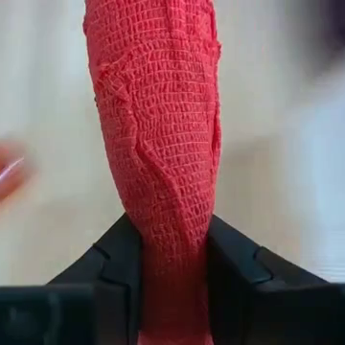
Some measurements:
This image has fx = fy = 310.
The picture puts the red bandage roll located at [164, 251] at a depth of 0.078 m.
